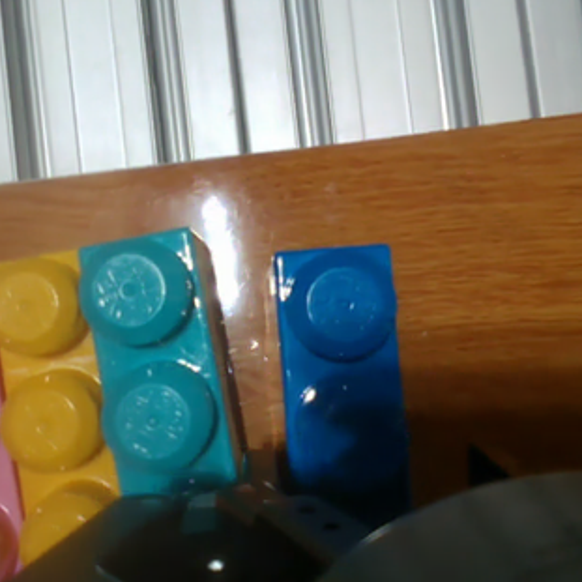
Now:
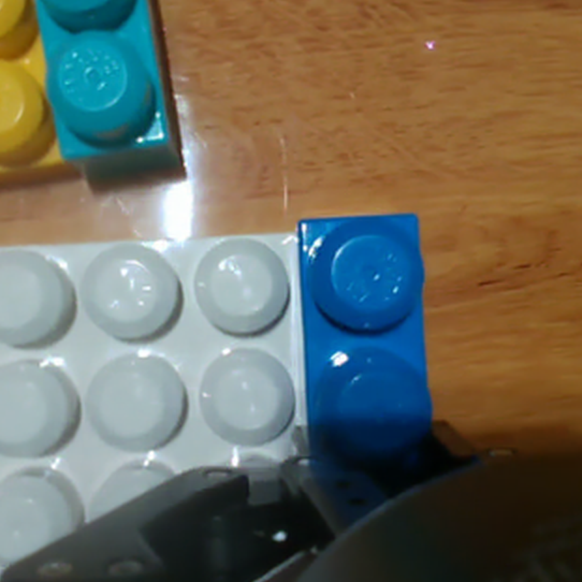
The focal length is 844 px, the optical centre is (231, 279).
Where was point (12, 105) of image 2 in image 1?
out of view
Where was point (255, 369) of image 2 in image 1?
out of view
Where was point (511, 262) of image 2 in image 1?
out of view
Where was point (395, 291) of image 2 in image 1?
moved
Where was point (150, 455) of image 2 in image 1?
out of view
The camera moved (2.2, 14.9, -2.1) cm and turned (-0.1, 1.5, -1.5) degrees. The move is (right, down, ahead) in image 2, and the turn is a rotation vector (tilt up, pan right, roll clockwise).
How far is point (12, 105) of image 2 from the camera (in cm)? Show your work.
Same point in image 1: out of view, so can't triangulate
Estimated depth: about 23.9 cm
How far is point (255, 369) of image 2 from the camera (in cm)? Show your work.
Same point in image 1: out of view, so can't triangulate
Estimated depth: about 23.6 cm
